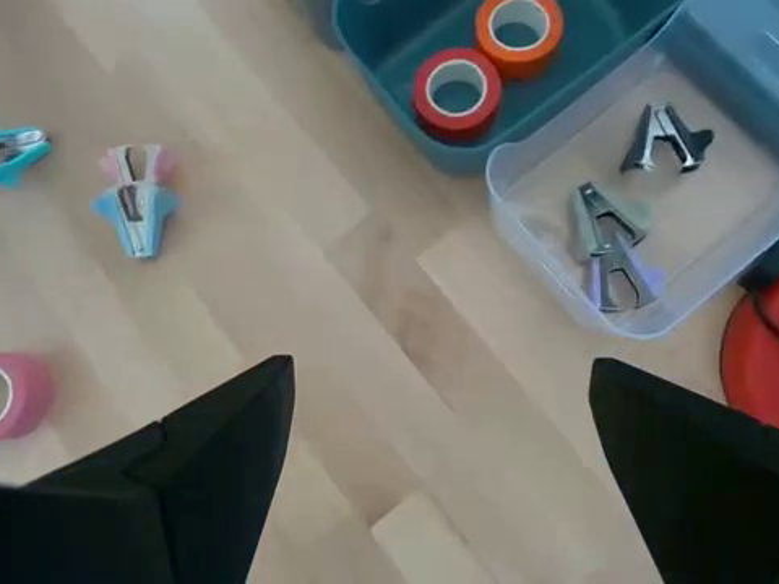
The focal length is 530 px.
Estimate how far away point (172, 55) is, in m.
0.423
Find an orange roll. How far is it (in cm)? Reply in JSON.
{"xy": [521, 62], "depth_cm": 36.7}
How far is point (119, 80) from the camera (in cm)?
42.4
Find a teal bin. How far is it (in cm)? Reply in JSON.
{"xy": [391, 31], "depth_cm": 38.6}
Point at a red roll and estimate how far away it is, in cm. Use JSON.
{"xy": [456, 65], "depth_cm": 37.4}
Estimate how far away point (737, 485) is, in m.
0.068
